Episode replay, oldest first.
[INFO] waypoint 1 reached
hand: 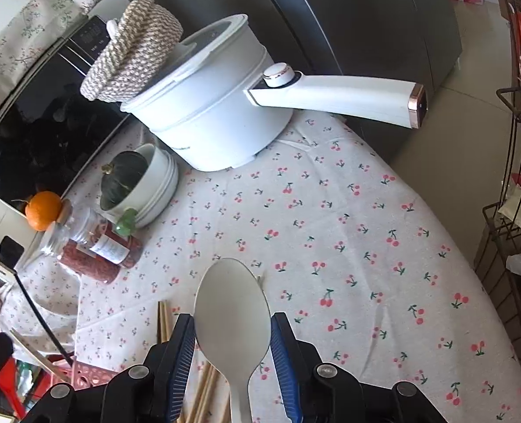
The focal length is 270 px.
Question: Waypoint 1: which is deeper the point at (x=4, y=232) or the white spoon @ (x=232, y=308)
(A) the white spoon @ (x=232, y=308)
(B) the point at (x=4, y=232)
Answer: B

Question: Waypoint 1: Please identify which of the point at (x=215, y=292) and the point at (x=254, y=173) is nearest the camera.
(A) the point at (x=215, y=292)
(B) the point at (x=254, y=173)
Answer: A

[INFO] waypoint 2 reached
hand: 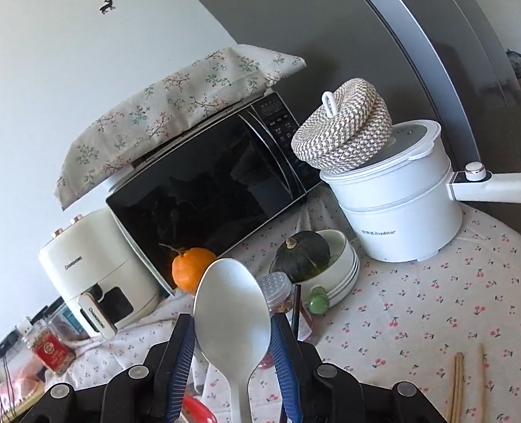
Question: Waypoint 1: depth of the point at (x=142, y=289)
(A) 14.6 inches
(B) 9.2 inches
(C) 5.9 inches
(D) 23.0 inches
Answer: A

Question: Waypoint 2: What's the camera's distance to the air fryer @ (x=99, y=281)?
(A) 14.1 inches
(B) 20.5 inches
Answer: B

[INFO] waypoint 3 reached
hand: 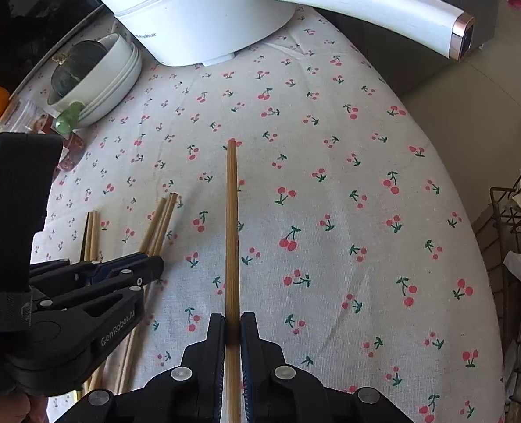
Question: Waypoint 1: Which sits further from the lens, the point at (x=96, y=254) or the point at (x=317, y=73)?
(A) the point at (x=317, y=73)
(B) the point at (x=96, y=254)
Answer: A

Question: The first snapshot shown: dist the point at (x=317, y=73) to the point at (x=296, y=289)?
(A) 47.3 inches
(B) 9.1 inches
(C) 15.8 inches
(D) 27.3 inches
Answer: C

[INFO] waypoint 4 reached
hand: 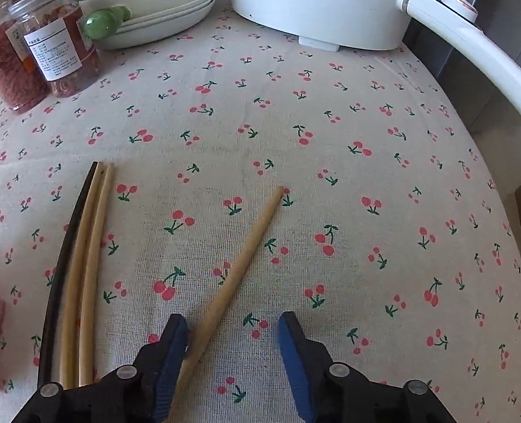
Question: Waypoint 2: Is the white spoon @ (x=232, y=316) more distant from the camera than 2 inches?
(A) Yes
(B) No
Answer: A

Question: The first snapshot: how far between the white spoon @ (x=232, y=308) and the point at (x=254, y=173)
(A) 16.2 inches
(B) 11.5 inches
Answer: B

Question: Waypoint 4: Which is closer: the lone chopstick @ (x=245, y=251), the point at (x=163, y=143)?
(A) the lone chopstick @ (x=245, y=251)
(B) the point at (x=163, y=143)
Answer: A

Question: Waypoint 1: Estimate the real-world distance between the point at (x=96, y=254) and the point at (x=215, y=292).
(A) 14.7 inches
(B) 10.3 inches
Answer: A

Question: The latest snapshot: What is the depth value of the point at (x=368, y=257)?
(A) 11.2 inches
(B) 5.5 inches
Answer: B

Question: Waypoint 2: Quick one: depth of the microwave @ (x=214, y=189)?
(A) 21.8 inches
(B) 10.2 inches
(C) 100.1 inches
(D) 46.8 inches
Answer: A

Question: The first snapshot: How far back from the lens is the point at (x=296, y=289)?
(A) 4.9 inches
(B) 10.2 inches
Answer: B

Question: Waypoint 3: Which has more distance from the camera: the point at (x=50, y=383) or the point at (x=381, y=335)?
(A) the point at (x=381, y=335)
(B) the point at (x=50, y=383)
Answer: A

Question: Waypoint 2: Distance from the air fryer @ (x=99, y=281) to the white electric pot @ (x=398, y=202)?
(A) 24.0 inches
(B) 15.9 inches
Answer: A

